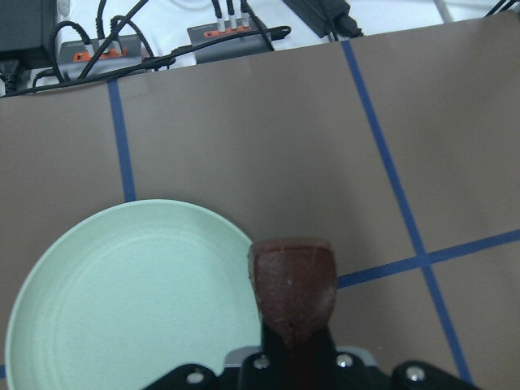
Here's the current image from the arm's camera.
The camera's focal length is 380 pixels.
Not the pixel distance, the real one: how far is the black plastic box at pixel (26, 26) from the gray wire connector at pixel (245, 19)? ~25.0 cm
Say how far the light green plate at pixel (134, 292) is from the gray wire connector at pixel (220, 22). 32.2 cm or so.
